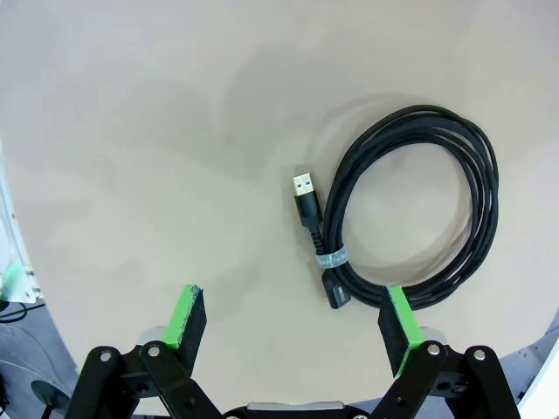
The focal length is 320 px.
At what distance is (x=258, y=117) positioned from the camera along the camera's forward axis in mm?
193

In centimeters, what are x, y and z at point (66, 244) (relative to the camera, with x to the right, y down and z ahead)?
(-17.0, 2.2, 21.0)

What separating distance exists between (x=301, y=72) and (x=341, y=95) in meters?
0.03

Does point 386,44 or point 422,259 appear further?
point 422,259

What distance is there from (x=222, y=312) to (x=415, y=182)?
179 millimetres

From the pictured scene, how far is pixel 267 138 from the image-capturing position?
198 millimetres

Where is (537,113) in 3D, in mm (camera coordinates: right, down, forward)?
(229, -92, 204)

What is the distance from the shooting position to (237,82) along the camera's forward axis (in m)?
0.18

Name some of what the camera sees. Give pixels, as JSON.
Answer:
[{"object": "coiled cable", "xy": [410, 205]}]

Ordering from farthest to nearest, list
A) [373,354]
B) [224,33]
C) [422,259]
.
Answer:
[373,354], [422,259], [224,33]

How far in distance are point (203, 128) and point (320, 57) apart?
0.09 meters

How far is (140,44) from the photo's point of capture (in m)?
0.17

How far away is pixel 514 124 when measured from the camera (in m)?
0.21

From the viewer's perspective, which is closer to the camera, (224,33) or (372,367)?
(224,33)

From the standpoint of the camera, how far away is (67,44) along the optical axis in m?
0.16

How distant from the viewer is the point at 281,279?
0.771 ft

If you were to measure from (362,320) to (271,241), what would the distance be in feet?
0.36

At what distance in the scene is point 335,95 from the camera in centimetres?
19.2
